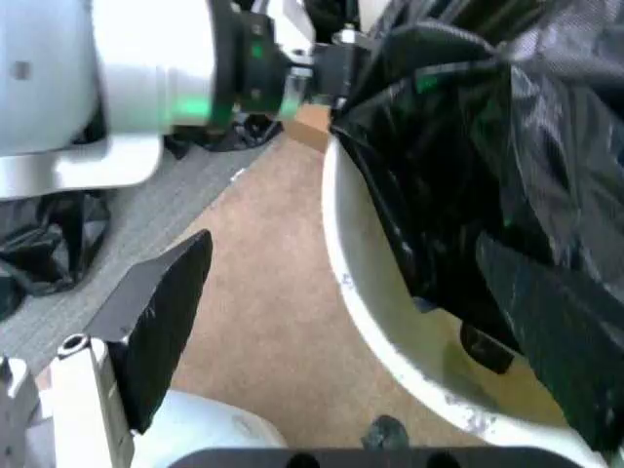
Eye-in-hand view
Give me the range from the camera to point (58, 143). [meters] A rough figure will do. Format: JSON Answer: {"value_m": 0.16}
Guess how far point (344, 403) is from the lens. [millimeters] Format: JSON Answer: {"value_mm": 498}
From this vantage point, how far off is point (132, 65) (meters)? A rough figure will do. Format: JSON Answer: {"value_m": 0.16}
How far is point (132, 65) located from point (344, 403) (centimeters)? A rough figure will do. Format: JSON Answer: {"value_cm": 45}
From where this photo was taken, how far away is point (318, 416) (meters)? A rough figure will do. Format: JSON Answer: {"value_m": 0.50}
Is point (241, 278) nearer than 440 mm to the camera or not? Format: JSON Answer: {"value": false}
